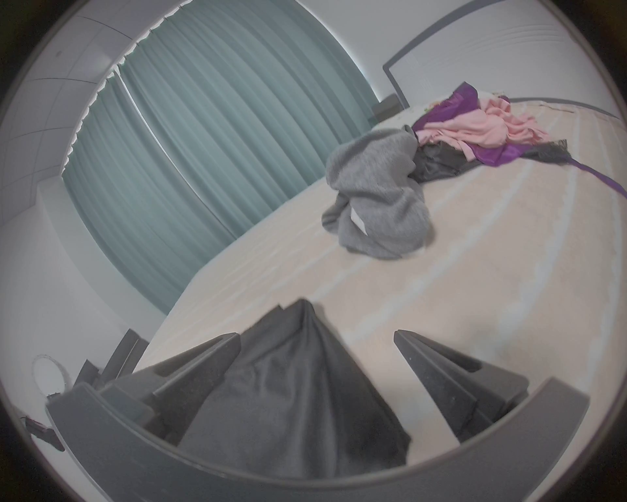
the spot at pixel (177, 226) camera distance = 1378 mm
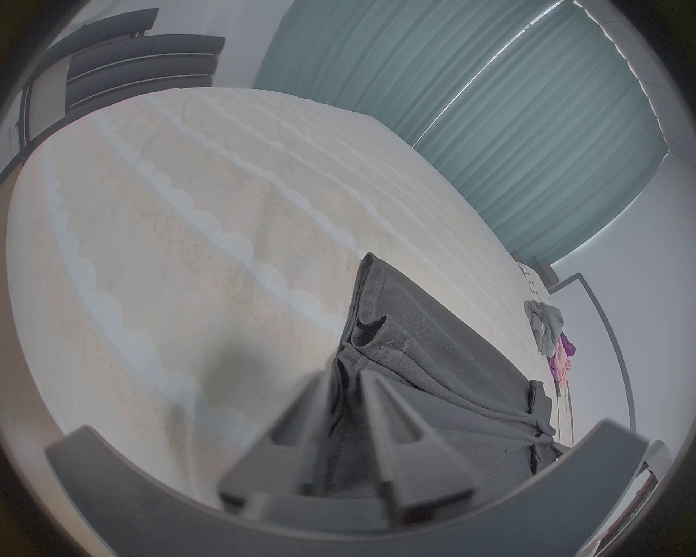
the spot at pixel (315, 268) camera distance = 133 mm
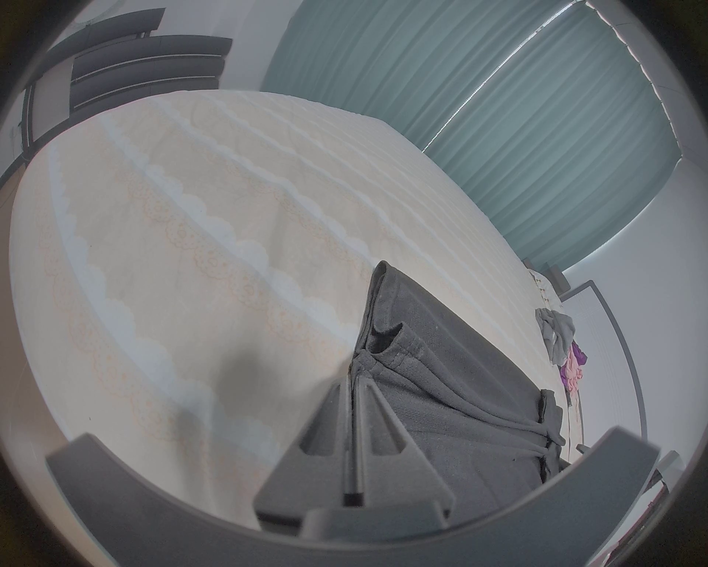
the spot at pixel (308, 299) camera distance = 118 mm
